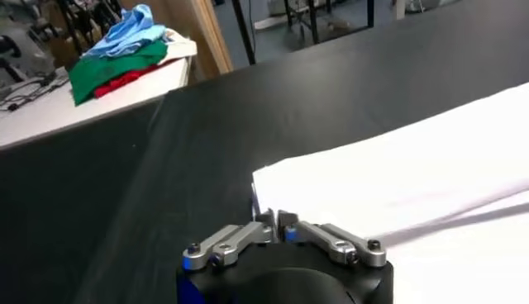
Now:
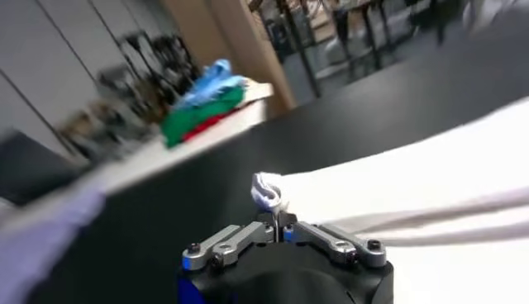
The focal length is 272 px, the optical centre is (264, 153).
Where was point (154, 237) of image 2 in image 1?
[57, 209]
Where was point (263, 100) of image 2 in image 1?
[188, 58]
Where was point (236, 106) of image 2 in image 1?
[157, 62]
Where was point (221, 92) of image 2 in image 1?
[140, 44]
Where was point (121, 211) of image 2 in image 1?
[17, 176]
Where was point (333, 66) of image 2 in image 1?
[272, 18]
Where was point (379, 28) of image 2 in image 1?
out of view
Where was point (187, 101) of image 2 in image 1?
[99, 50]
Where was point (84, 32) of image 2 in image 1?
out of view
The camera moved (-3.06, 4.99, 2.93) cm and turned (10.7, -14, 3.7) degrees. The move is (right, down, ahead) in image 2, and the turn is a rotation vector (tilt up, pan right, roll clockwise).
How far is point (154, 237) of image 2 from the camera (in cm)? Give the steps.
In image 1: (57, 209)
Lens distortion: small
Corrected for the turn = (57, 209) rotated by (-10.7, 14, -3.7) degrees = (144, 263)
Disparity in y = 263 - 237 = 26 px
Pixels from centre = 263 - 153 = 110 px
Depth = (focal length * move down - pixels from centre * move ahead) / disparity = (272 * 4.99 - 110 * 2.93) / 26 = (1357.28 - 322.3) / 26 = 1034.98 / 26 = 39.8 cm
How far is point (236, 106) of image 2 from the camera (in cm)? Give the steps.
In image 1: (157, 62)
Lens distortion: small
Corrected for the turn = (157, 62) rotated by (-10.7, 14, -3.7) degrees = (228, 124)
Disparity in y = 124 - 106 = 18 px
Pixels from centre = 124 - 153 = -29 px
Depth = (focal length * move down - pixels from centre * move ahead) / disparity = (272 * 4.99 - (-29) * 2.93) / 18 = (1357.28 - (-84.97)) / 18 = 1442.25 / 18 = 80.1 cm
